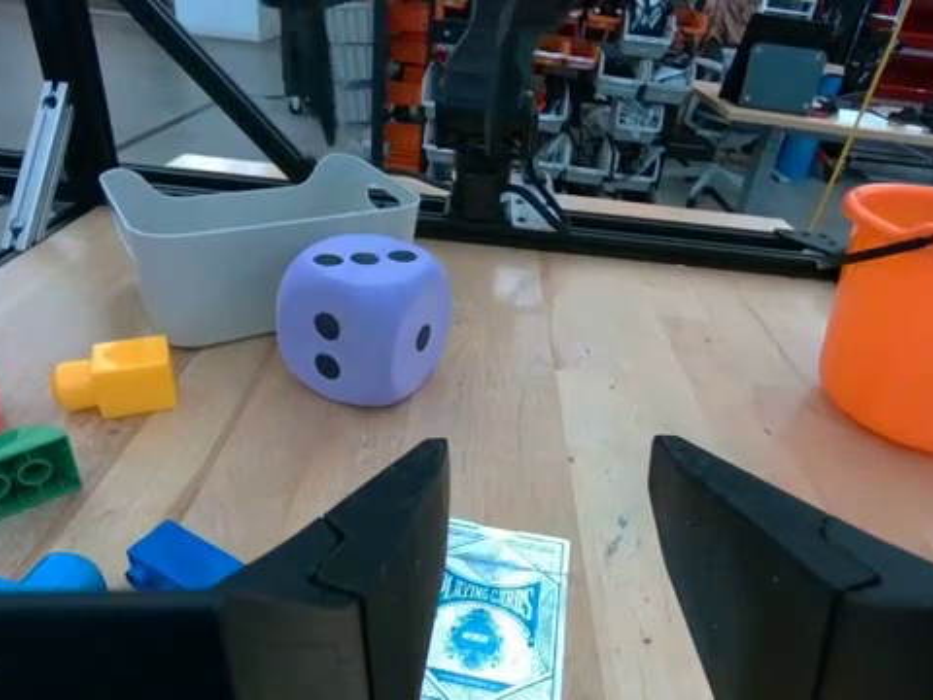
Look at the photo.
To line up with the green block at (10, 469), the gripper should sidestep left.
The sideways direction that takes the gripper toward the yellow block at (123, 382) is left.
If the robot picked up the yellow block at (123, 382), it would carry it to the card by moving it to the right in the frame.
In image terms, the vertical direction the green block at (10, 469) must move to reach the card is down.
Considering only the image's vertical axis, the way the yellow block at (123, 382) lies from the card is up.
